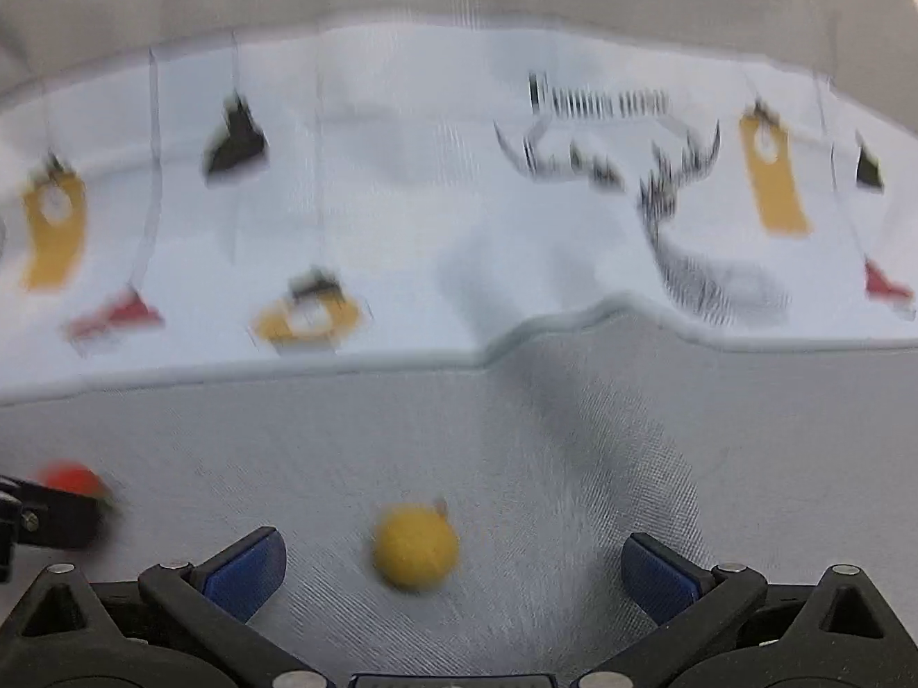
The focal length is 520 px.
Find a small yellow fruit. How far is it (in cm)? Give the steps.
Position in the image: (414, 537)
Edge pixels: (373, 546), (457, 546)
Size in pixels = 457 - 373 = 84 px
Real size ≈ 2.6 cm
Depth = focal length * real size / size in pixels = 520 * 2.6 / 84 = 16.1 cm
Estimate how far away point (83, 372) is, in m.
0.236
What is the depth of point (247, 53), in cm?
30.6
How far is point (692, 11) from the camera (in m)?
0.339
